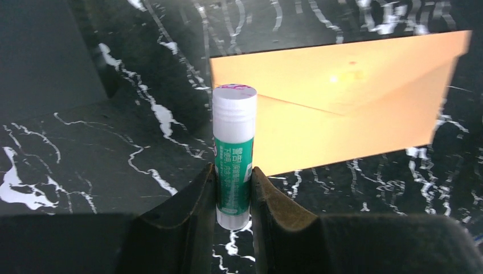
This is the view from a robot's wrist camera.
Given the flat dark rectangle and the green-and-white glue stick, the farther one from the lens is the flat dark rectangle.
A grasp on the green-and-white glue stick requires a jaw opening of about 0.018 m.
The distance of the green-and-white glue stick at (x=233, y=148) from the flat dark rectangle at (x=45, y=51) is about 0.117 m.
